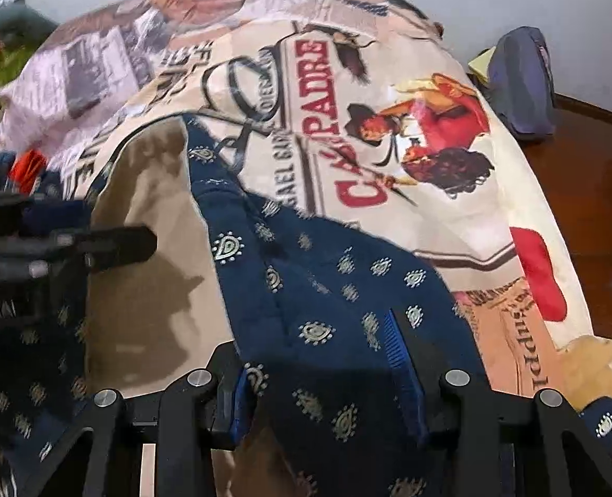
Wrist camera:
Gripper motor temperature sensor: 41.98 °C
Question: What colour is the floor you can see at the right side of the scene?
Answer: Reddish brown

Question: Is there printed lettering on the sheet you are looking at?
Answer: Yes, the sheet has printed lettering on it.

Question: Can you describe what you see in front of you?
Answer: A patterned cloth with a beige underside is lying partly folded on a sheet printed with newspaper-style lettering and pictures. Black gripper parts show at the edges of the view. In the background there is a bag-like object on a brown floor beside a pale wall.

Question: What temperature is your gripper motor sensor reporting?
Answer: 41.98 °C

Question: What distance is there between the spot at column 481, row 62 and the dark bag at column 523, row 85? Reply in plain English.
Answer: The distance of the spot at column 481, row 62 from the dark bag at column 523, row 85 is about 19.5 centimetres.

